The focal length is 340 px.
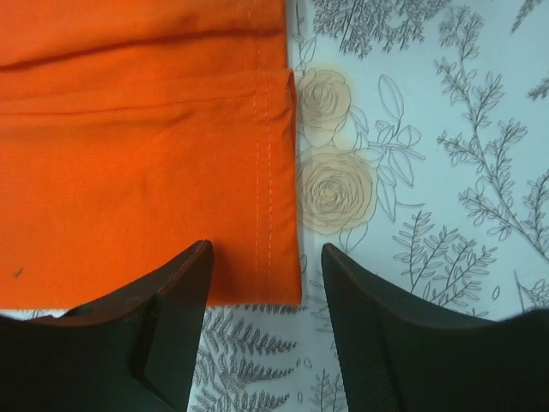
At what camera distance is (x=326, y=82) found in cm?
15.0

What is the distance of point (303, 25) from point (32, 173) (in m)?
0.148

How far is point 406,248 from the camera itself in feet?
0.485

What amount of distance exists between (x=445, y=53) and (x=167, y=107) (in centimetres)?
12.4

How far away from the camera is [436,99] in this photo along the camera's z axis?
144 millimetres

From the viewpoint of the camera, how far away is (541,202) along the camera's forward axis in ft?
0.459

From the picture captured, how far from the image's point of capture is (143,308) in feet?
0.250

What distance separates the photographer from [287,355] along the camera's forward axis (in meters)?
0.157

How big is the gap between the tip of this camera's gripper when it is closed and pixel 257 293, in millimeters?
21

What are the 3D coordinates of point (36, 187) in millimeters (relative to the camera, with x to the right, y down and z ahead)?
(-114, -11, 163)

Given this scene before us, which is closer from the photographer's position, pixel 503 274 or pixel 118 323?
pixel 118 323

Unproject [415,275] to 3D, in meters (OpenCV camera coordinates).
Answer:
(0.065, 0.029, 0.148)

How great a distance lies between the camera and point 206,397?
16.3cm

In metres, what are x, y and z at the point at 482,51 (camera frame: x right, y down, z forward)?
(0.091, -0.067, 0.141)

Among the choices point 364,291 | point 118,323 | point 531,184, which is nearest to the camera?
point 118,323

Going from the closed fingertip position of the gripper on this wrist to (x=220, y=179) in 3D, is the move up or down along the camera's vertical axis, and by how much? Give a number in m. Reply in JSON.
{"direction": "up", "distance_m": 0.031}

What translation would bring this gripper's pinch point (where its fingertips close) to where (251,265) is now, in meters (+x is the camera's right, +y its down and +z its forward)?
(-0.006, 0.008, 0.003)

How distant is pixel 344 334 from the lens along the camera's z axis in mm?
106

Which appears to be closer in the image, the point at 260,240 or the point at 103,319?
the point at 103,319

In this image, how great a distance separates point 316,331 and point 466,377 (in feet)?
0.367

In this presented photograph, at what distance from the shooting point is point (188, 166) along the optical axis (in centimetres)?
15.4

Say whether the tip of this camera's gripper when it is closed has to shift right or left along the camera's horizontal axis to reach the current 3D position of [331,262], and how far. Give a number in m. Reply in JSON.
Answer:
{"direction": "right", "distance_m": 0.026}

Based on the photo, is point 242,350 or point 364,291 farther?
point 242,350

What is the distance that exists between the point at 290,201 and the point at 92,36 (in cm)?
11.9

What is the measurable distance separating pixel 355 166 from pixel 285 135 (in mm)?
34

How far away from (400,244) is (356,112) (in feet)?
0.202

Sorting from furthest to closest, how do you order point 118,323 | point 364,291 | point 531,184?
1. point 531,184
2. point 364,291
3. point 118,323
